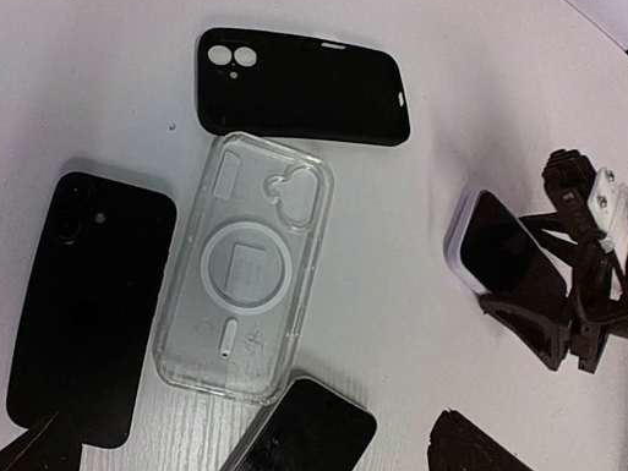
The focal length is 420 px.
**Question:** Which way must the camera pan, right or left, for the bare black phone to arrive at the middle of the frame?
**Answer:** left

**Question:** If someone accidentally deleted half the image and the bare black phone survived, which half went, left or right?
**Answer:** right

